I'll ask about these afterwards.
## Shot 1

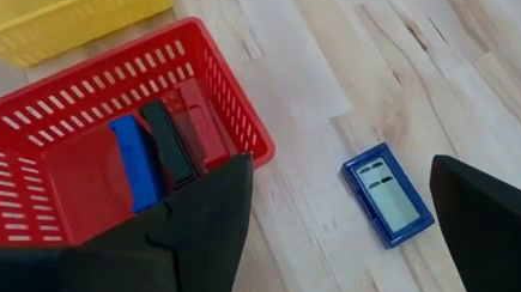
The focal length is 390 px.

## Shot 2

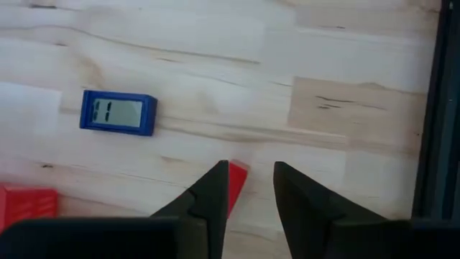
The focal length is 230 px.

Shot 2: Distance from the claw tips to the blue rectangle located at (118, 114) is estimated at 15cm.
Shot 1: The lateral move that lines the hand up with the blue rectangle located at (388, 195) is 4cm to the right.
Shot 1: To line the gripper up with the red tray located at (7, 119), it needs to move 19cm to the left.
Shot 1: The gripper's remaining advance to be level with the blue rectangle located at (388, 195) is 13cm.
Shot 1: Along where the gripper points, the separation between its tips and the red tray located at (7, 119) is 12cm.
